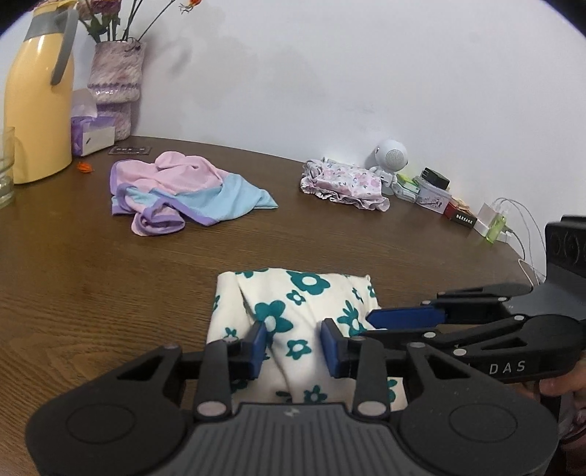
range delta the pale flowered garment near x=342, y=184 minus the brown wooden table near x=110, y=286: 10 inches
